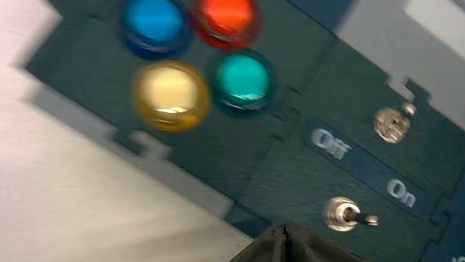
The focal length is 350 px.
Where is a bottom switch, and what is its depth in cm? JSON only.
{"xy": [339, 214], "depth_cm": 17.4}
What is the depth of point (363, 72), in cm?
18.3
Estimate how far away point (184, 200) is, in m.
0.161
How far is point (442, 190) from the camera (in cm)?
18.8
